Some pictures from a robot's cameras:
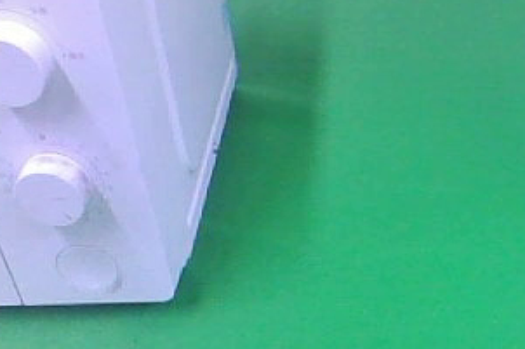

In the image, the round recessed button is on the left.
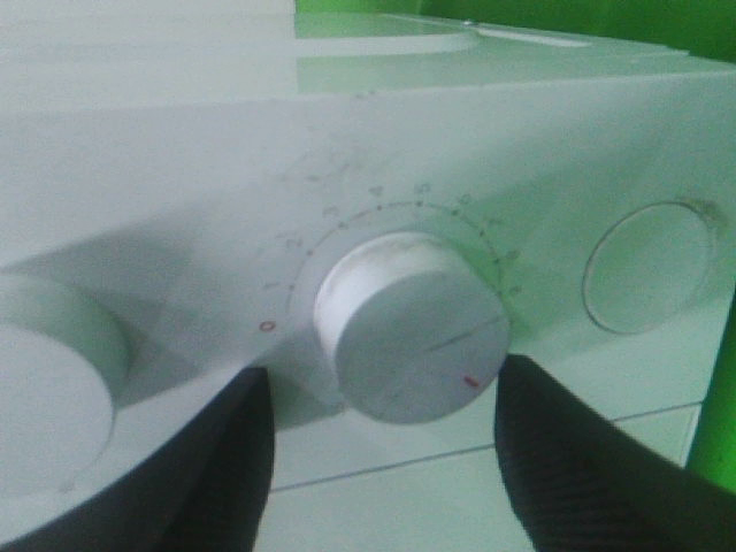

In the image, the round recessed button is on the right.
